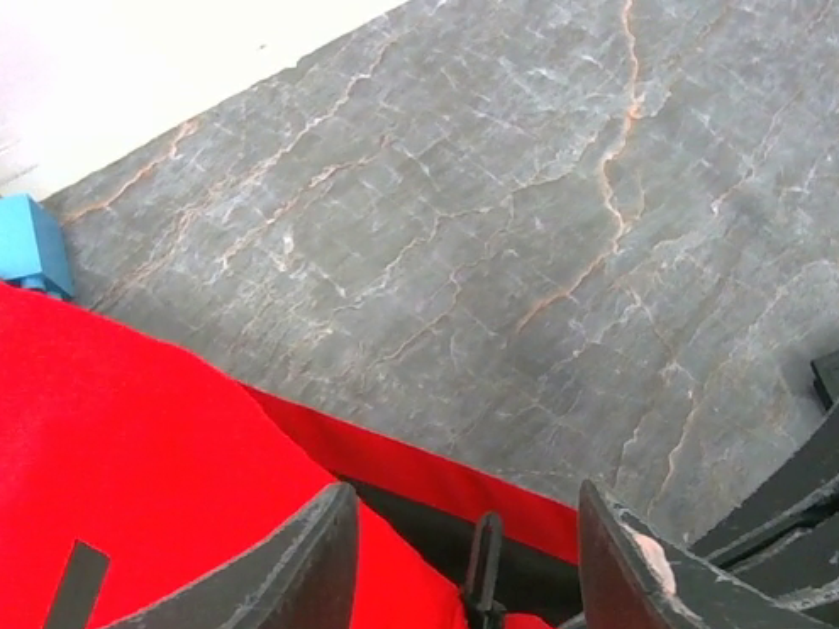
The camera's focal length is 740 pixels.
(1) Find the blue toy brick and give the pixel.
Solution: (2, 238)
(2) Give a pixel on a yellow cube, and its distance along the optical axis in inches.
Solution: Yellow cube not found
